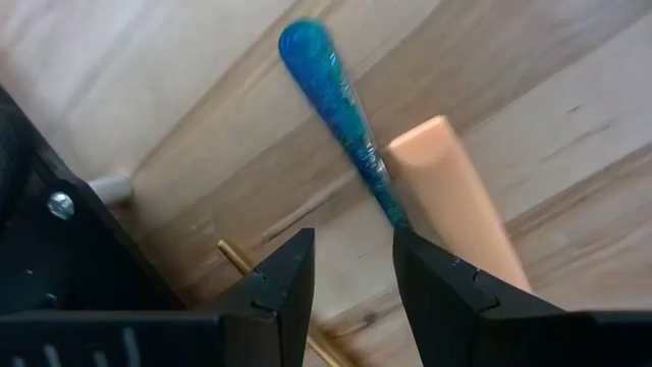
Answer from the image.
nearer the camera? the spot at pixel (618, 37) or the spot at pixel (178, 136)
The spot at pixel (618, 37).

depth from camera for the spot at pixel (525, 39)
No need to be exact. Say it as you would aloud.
Ten centimetres.

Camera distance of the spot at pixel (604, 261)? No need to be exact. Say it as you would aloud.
Eleven centimetres.

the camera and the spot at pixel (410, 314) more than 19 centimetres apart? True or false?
False.

